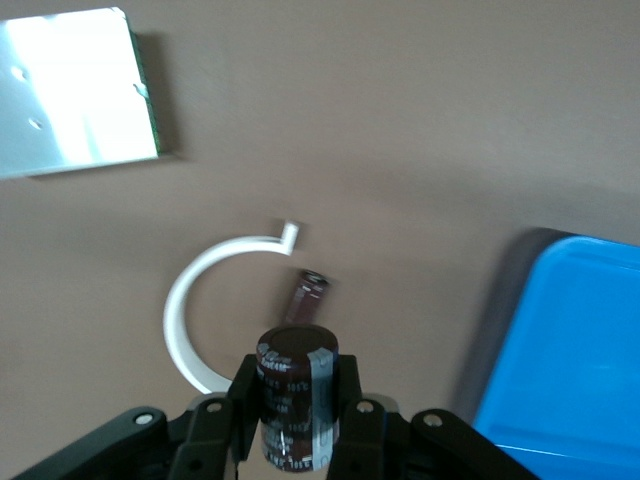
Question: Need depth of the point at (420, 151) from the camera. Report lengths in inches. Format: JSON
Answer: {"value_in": 12.9}

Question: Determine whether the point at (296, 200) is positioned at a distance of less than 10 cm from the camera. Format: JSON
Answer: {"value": false}

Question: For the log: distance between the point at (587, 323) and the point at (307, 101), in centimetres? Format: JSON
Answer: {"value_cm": 33.7}

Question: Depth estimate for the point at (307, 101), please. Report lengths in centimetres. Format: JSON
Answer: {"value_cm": 31.4}

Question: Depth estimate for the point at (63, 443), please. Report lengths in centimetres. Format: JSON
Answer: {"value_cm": 38.9}

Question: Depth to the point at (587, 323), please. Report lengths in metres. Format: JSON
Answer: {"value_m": 0.373}

